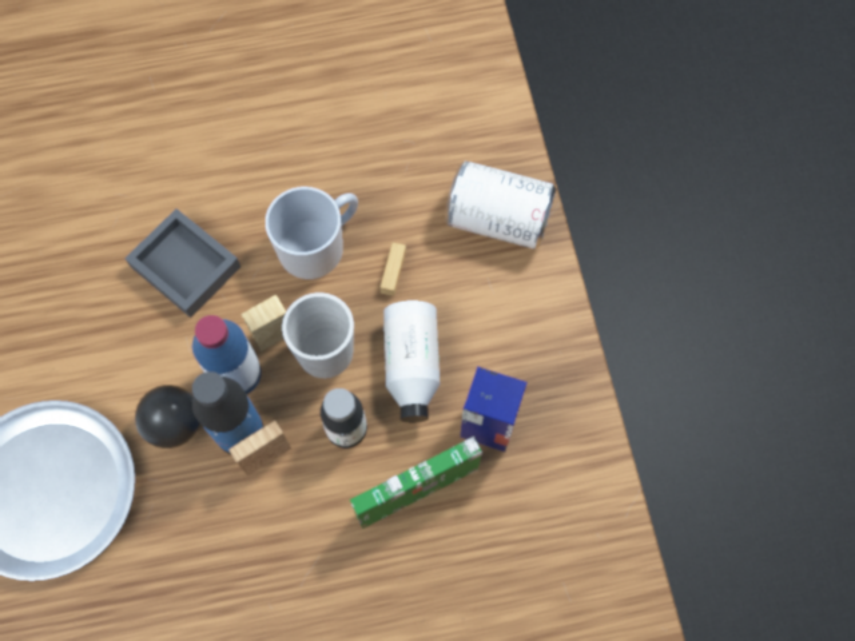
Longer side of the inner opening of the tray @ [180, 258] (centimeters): 7.8
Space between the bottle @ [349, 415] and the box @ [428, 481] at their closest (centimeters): 6.5
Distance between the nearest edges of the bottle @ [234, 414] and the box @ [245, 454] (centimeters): 0.4
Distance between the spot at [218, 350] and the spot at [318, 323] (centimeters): 15.1
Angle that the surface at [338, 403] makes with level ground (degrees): 0
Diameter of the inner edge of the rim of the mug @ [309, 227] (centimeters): 7.5
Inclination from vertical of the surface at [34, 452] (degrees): 90
